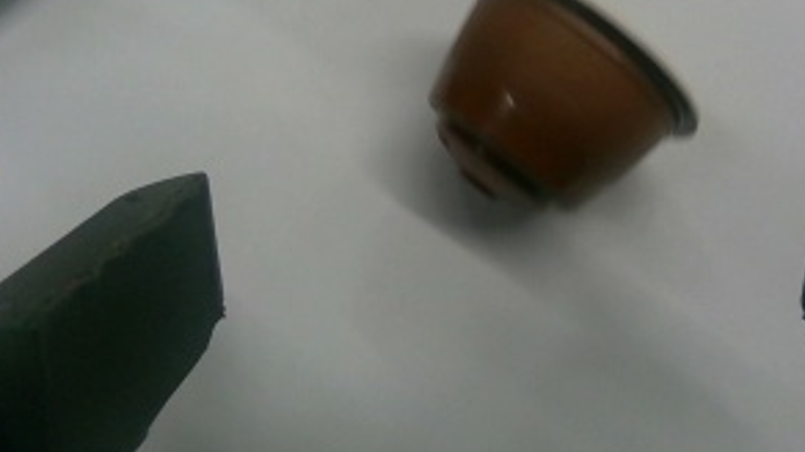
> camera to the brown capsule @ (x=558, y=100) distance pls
9.9 cm
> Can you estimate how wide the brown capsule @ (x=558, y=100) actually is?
3.9 cm
